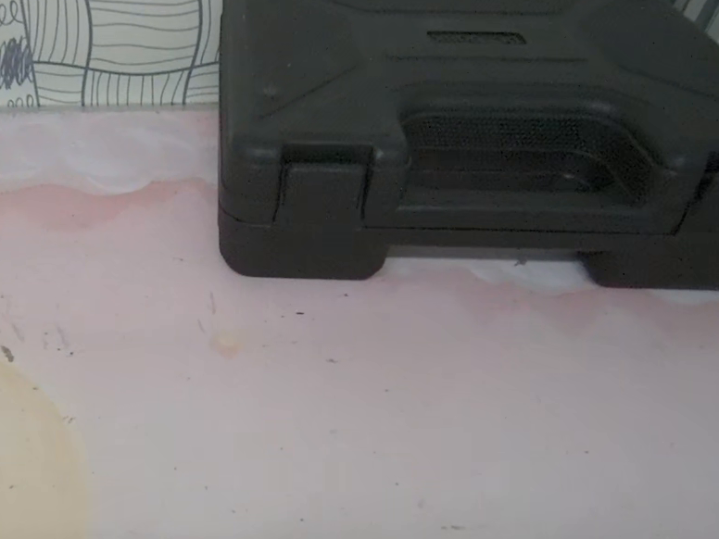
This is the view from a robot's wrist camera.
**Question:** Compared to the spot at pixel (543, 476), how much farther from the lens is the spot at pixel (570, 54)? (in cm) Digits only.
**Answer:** 9.3

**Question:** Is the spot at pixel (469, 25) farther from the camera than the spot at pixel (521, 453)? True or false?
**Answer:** True

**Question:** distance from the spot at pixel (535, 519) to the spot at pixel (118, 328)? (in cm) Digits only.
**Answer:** 16.5

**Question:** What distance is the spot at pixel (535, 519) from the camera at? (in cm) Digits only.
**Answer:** 22.4

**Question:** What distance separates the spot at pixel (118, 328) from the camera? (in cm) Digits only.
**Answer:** 24.5

